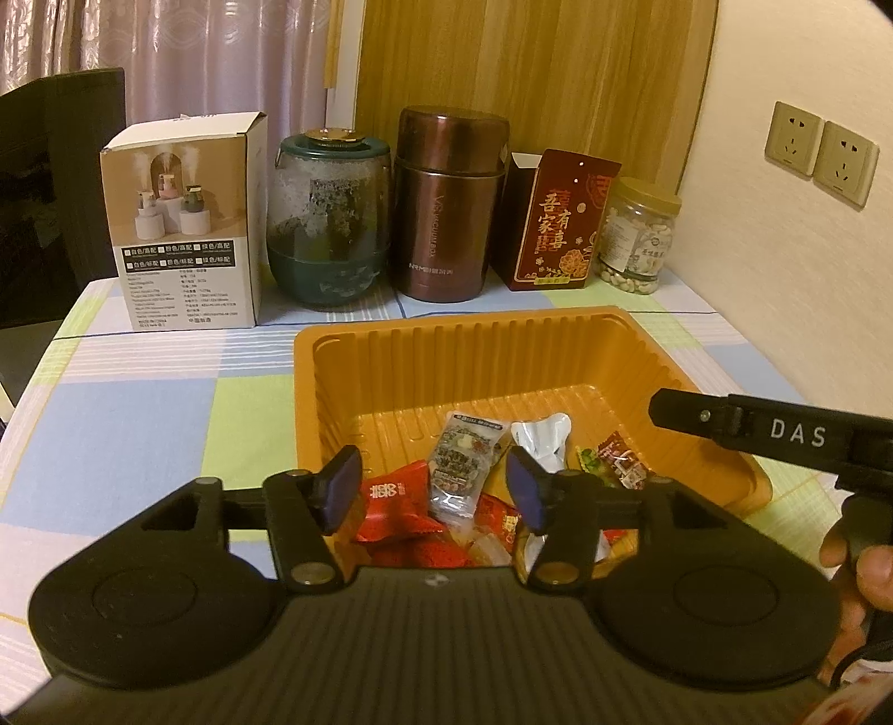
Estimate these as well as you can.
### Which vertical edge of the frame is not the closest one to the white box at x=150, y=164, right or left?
right

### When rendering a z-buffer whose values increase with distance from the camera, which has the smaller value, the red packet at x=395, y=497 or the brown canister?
the red packet

